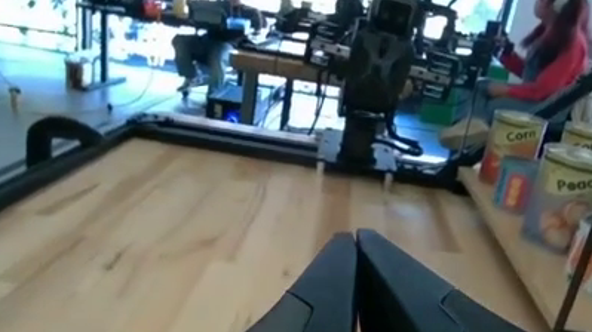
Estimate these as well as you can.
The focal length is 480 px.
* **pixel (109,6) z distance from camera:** 157.7 inches
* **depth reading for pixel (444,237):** 23.3 inches
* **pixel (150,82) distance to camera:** 183.0 inches
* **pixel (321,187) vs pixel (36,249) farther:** pixel (321,187)
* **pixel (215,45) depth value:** 147.7 inches
